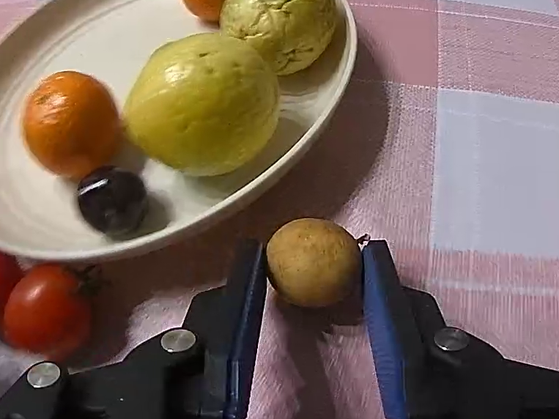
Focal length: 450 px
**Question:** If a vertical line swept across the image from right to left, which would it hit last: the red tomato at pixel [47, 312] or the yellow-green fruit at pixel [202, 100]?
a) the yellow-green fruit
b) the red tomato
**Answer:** b

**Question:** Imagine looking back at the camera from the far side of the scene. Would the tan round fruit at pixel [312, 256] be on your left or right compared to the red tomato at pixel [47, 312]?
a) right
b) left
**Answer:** b

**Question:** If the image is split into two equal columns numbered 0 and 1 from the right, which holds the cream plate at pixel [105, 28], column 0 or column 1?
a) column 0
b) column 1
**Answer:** b

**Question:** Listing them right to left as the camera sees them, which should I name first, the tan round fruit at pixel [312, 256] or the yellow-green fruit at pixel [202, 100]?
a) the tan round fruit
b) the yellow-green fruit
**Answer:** a

